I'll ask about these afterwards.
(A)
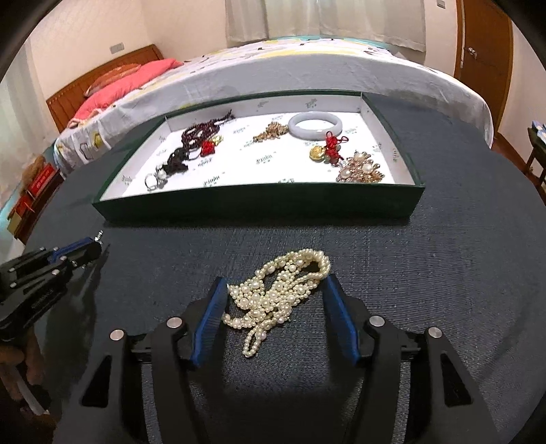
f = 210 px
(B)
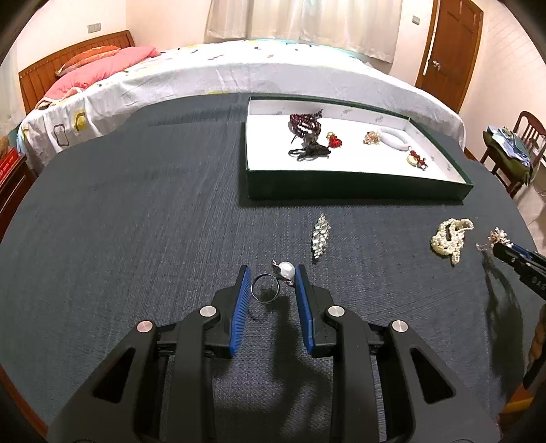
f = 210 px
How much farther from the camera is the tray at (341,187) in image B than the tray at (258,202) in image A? 0.044m
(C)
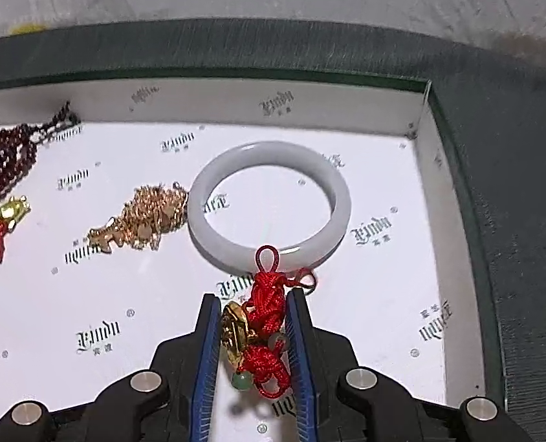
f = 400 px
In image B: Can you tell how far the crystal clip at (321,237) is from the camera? ~0.166m
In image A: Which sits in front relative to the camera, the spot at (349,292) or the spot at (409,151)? the spot at (349,292)
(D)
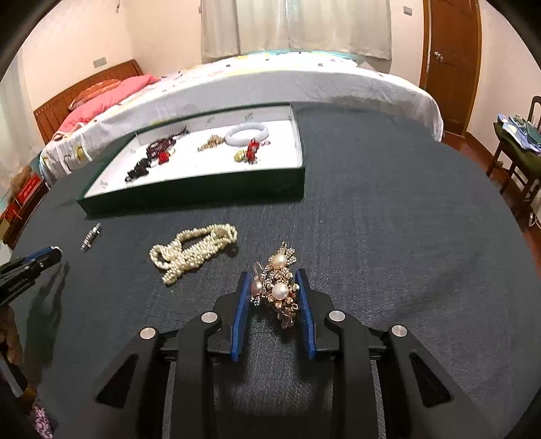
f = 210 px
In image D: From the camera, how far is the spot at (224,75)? ~0.463m
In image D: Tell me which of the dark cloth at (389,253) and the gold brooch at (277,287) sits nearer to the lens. the gold brooch
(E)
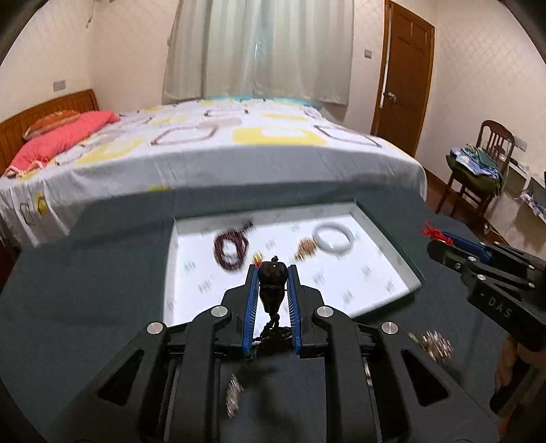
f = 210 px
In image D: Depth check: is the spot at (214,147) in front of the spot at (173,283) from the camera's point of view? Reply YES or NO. NO
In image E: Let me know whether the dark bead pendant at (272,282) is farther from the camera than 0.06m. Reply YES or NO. YES
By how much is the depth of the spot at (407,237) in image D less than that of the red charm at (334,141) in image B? 0.106m
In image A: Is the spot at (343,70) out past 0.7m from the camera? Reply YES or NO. NO
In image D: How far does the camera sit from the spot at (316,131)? ~0.308m
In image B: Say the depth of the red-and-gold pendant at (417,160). ~0.264m
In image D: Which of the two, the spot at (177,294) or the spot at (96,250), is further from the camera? the spot at (96,250)
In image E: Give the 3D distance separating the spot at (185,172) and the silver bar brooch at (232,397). ~0.473m
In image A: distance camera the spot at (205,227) ~0.168m
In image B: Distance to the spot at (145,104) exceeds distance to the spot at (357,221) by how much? ~0.265m
